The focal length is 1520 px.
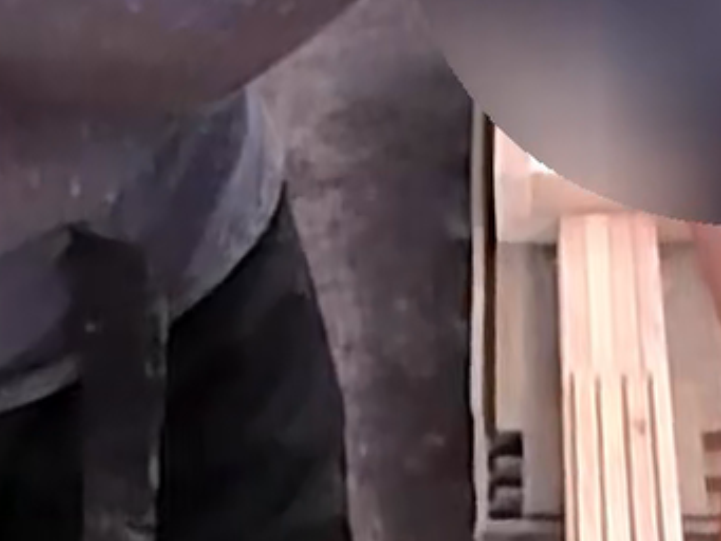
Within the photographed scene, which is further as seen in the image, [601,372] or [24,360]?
[601,372]

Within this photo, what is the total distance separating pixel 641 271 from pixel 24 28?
41.65 inches

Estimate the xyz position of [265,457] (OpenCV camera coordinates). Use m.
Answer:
(-0.040, 0.079, 0.642)

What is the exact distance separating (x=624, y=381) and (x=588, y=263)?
0.133 metres

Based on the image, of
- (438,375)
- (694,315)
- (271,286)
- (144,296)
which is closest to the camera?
(144,296)

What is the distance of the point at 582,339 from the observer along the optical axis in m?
1.289

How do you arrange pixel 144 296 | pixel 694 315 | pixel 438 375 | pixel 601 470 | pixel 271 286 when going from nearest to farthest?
pixel 144 296
pixel 271 286
pixel 601 470
pixel 694 315
pixel 438 375

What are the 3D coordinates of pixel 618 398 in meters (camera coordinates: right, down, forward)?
(0.212, 0.105, 1.237)

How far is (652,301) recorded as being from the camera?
50.72 inches

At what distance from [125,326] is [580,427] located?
2.471 feet

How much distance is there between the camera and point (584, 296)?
1312mm

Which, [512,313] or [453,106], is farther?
[453,106]

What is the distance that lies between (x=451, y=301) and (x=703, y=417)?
0.337m

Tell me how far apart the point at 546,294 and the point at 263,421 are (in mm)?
766

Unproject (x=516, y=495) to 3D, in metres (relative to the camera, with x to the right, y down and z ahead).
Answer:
(0.131, 0.189, 1.267)

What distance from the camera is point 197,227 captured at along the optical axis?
1.858 ft

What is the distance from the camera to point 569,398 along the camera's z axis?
49.95 inches

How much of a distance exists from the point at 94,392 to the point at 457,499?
0.878 metres

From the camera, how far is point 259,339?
62.5 cm

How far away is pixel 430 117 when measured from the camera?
164.0 cm

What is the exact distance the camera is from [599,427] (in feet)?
4.037

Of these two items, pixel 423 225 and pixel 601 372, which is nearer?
pixel 601 372

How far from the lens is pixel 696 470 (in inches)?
48.94
